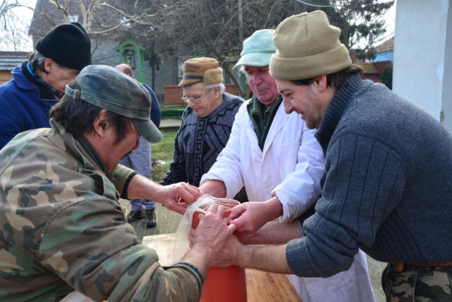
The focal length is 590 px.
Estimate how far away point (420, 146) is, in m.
1.58
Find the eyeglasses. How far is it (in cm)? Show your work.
Location: (195, 99)
Edge pixels: (184, 101), (213, 88)
Size in pixels = sqrt((213 - 184)^2 + (101 - 88)^2) = 32 px
True size ≈ 15.2 cm
Distance = focal length * true size / size in pixels = 590 * 15.2 / 32 = 280.2 cm
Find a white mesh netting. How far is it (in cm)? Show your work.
Location: (188, 219)
Edge pixels: (172, 261), (216, 197)
Size in pixels = sqrt((216 - 172)^2 + (261 - 197)^2) = 78 px
True size ≈ 23.4 cm
Distance = focal length * true size / size in pixels = 590 * 23.4 / 78 = 177.0 cm
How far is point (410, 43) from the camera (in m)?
3.76
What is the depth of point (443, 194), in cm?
160.9
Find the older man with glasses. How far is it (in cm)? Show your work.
Location: (202, 122)
Edge pixels: (194, 184), (211, 58)
Size in pixels = sqrt((211 - 194)^2 + (184 - 58)^2) = 127 px
True size ≈ 60.3 cm
Distance = focal length * true size / size in pixels = 590 * 60.3 / 127 = 280.1 cm
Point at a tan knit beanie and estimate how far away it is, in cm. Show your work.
Location: (307, 48)
Edge pixels: (272, 56), (343, 44)
Size in pixels = sqrt((343 - 272)^2 + (56 - 44)^2) = 72 px
True size ≈ 20.7 cm
Distance = focal length * true size / size in pixels = 590 * 20.7 / 72 = 169.6 cm
